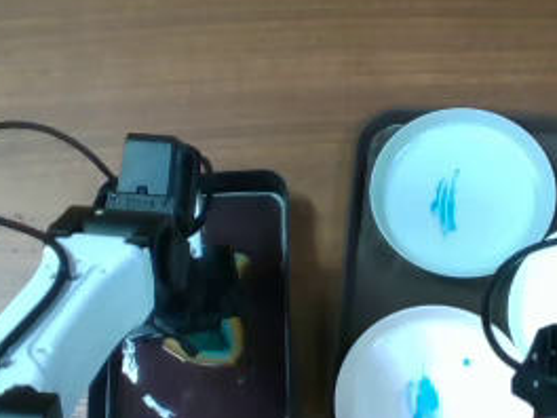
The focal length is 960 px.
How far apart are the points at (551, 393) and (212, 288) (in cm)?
30.3
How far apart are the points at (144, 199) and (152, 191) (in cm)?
0.9
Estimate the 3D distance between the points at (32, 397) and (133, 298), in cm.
15.8
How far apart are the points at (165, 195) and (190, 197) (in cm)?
3.5
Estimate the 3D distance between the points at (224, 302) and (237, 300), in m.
0.01
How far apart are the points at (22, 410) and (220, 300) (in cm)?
36.9
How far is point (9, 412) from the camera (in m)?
0.45
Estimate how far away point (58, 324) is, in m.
0.53
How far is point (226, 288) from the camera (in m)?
0.82
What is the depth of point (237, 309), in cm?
81.3
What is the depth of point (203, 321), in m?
0.81
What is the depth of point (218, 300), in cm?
81.5
